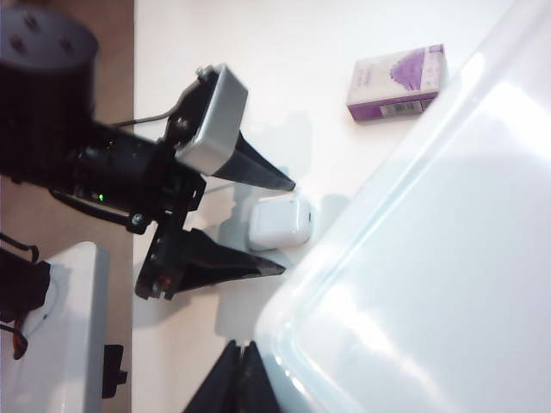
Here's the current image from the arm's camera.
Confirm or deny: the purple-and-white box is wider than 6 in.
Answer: no
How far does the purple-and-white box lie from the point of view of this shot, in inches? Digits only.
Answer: 13
